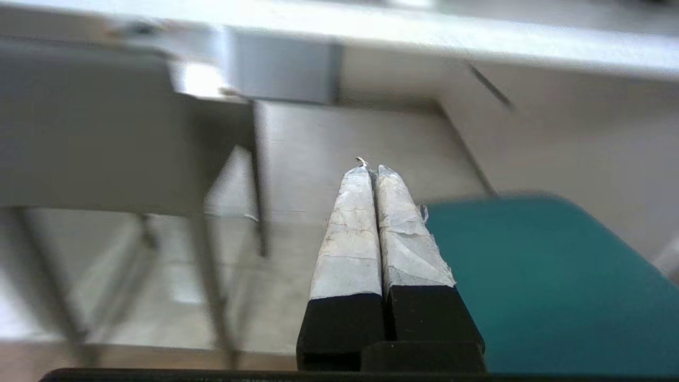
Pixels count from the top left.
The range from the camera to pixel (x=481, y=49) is 474 mm.
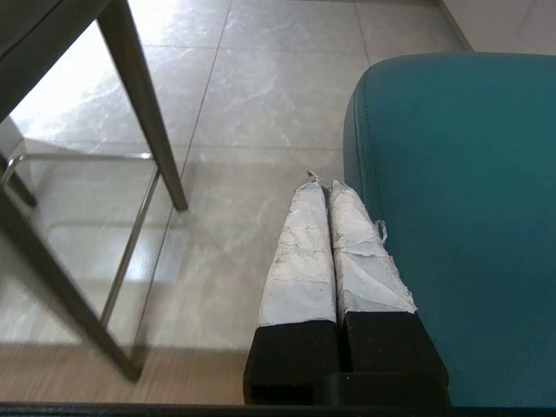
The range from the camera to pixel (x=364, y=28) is 1626 mm.
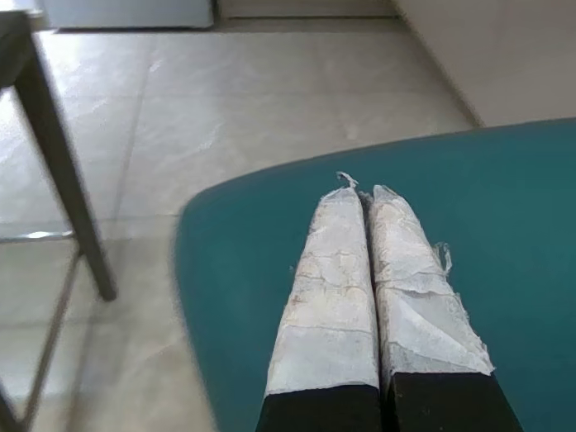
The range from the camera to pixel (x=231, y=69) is 1884 mm.
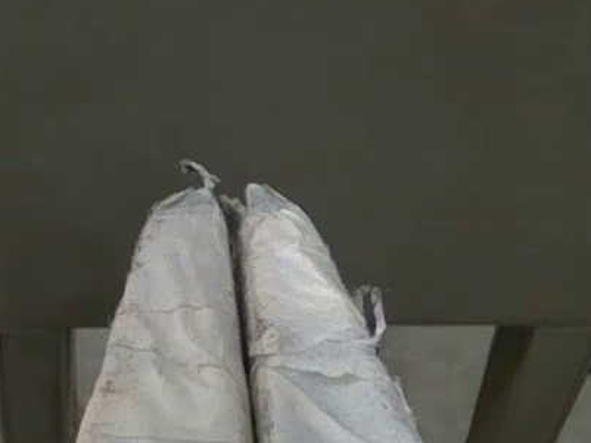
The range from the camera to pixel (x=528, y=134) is 495 mm.
